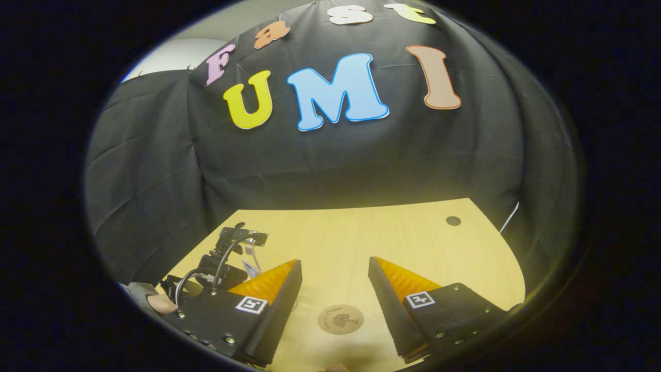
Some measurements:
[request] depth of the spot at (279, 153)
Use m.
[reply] 0.708 m
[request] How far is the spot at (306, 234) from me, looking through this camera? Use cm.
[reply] 53.9 cm
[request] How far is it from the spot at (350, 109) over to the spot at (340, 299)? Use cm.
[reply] 62.0 cm
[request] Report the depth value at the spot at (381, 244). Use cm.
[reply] 43.0 cm
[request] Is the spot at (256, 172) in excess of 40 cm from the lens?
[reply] yes
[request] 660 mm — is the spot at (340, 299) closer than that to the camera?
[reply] yes
